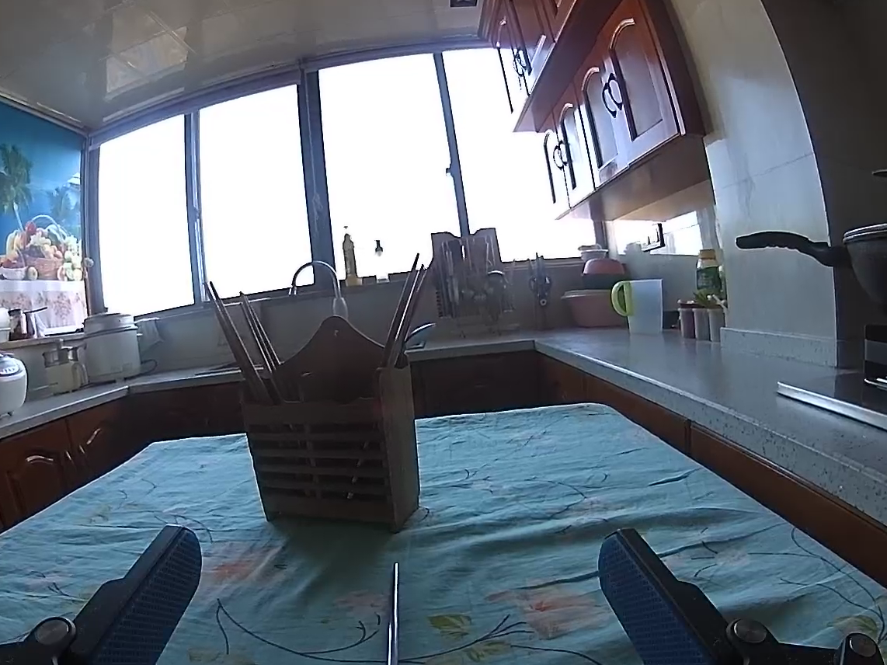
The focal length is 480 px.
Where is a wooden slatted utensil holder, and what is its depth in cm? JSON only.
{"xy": [337, 451], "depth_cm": 39.9}
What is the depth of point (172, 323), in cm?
207.1
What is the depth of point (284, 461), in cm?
42.4
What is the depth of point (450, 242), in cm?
174.2
